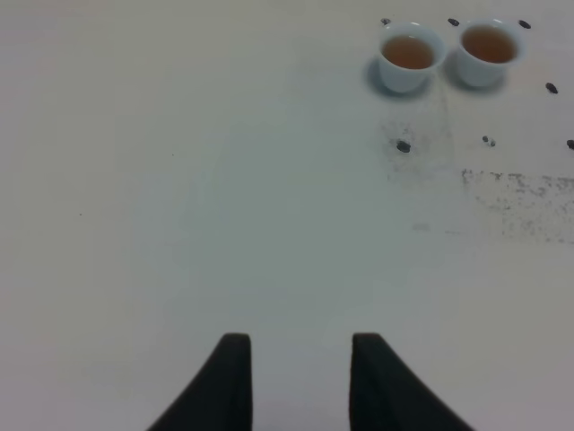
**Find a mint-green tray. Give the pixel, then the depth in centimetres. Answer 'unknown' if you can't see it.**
unknown

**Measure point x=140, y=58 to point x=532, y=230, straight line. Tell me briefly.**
Somewhere around 34.8 cm.

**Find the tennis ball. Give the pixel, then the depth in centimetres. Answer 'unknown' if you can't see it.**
unknown

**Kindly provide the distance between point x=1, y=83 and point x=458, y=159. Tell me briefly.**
approx 37.5 cm

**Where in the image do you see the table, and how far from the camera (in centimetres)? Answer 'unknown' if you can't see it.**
x=179, y=179, 41.1 cm

